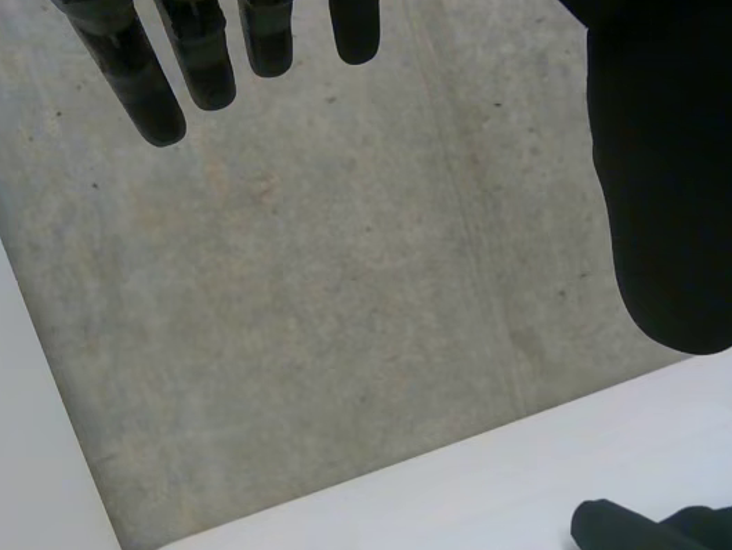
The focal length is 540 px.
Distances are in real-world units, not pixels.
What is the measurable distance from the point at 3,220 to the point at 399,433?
1.880ft

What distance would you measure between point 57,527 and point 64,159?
42.2cm

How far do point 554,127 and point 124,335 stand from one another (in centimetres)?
62.6

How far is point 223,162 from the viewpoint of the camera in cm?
68.1

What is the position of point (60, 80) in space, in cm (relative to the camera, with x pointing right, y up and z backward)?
(-37.1, 23.6, -65.2)

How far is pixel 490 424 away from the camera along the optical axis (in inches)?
29.95

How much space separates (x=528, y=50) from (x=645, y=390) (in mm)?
487

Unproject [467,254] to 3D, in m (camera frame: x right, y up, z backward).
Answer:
(0.137, 0.027, -0.731)

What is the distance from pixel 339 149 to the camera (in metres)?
0.69

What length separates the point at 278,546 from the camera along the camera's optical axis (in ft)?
2.12

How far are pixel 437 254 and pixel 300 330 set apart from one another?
0.680ft

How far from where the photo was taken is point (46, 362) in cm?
67.6

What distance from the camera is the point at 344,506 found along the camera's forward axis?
682mm

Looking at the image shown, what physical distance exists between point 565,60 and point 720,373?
47.2cm

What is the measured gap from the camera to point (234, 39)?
2.228ft

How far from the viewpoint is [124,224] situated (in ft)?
2.22

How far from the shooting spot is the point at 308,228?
702 millimetres

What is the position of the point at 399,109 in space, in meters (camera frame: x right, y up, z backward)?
(0.044, 0.214, -0.697)
